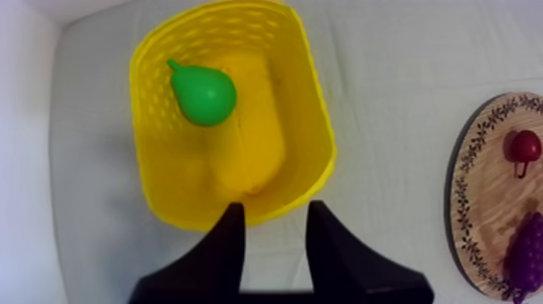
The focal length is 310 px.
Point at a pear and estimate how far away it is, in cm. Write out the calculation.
Pixel: (204, 95)
Opposite edges: (173, 89), (235, 103)
Span in the image = √((235 - 173)² + (103 - 89)²) = 64 px
True span ≈ 7.4 cm
Depth = focal length × true span / span in the image = 310 × 7.4 / 64 = 35.8 cm
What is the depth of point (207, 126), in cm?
36.5
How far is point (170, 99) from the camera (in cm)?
36.5
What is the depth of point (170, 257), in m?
0.39
